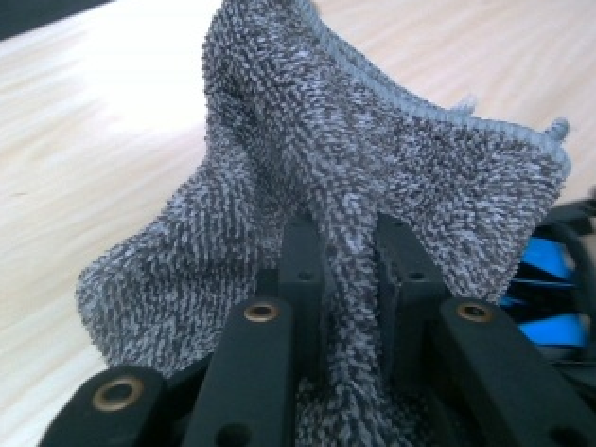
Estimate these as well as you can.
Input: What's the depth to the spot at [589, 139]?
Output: 26.8 centimetres
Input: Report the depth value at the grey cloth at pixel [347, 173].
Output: 9.9 centimetres
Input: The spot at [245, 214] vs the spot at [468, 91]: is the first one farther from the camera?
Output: no
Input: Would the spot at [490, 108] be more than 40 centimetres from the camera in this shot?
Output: no
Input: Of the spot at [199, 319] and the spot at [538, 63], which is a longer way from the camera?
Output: the spot at [538, 63]
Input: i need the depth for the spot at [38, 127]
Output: 25.0 centimetres
